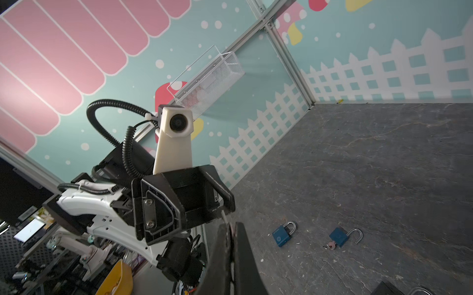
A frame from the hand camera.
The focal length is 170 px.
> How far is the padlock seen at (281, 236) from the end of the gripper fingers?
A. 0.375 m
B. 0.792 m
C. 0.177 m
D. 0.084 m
A
